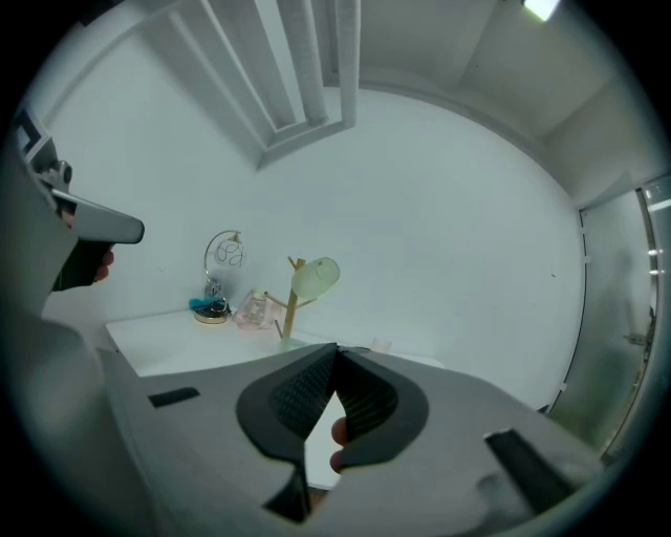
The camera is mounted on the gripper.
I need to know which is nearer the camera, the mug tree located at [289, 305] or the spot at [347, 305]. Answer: mug tree located at [289, 305]
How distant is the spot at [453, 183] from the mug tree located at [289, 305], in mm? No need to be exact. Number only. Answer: 1053
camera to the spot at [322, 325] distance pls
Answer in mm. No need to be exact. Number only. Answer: 733
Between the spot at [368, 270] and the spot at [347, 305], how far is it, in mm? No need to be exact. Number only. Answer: 196
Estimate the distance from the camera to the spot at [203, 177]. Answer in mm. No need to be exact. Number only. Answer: 517
